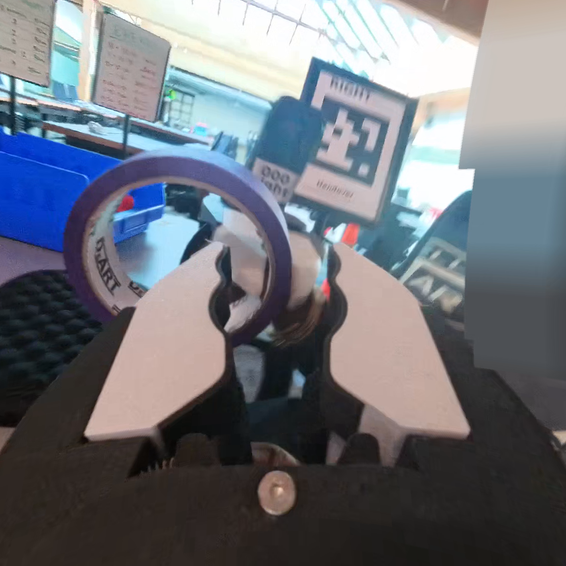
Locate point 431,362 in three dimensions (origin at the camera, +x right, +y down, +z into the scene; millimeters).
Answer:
(34, 18, 76)

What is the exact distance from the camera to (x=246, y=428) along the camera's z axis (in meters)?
0.224

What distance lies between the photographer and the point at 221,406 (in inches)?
2.80

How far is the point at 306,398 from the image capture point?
0.893 feet

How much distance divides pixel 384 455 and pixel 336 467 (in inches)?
0.68

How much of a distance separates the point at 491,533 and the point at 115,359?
0.252ft

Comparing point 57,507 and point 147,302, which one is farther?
point 147,302

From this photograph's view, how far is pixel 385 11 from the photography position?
4.553m

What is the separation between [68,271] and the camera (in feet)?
0.442

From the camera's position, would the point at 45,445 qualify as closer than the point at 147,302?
Yes

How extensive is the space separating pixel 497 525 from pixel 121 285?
165mm

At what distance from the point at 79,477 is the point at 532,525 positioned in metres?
0.073

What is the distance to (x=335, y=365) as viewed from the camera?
75 mm

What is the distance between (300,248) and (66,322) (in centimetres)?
19.0

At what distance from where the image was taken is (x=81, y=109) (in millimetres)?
4323

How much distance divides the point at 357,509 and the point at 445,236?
0.279 meters

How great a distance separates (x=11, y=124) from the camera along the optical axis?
1.253m

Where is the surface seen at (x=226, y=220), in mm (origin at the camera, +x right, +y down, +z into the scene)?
(-34, -38, 194)

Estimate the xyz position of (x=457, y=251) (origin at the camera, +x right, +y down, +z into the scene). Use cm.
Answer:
(13.9, -2.6, 25.9)

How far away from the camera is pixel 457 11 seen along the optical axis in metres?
3.642
